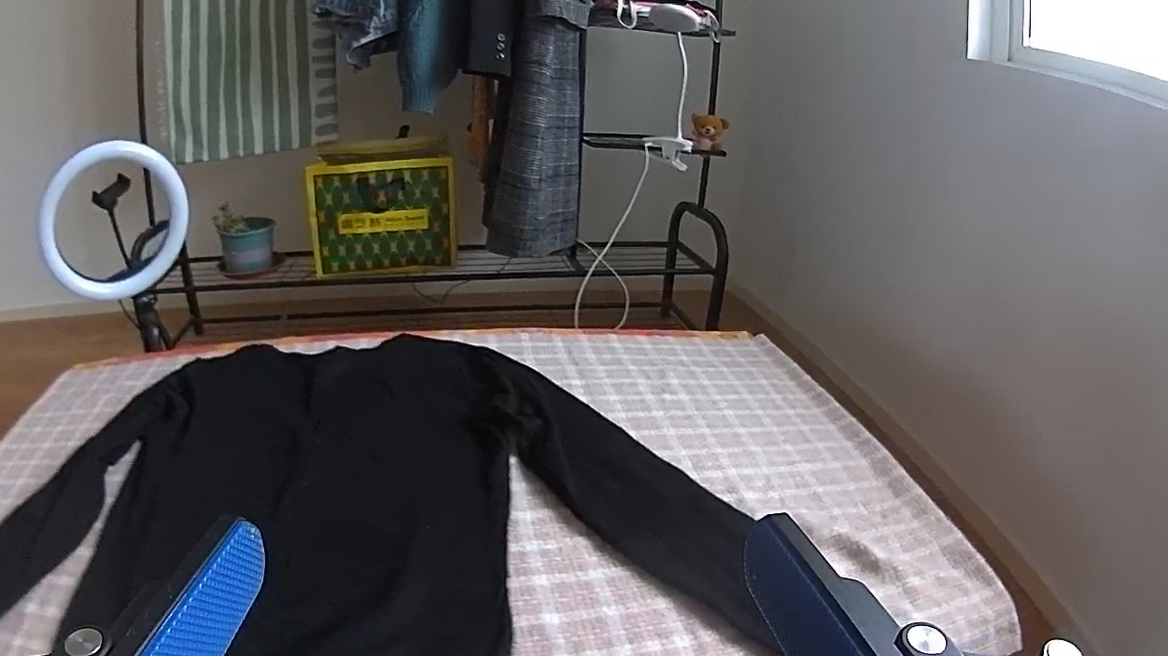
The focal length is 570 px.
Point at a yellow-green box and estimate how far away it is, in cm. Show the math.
Pixel: (381, 217)
Edges: (311, 220), (455, 213)
Size in the image = sqrt((455 - 311)**2 + (220 - 213)**2) = 144 px
True size ~ 32.3 cm
Depth = focal length * true size / size in the image = 570 * 32.3 / 144 = 127.9 cm
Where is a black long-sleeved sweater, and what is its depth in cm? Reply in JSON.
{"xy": [348, 479], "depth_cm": 54.0}
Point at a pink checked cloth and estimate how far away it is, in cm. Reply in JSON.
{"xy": [703, 385], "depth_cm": 73.5}
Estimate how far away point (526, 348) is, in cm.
80.6
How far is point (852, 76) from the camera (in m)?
1.125
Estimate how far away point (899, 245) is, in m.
1.076
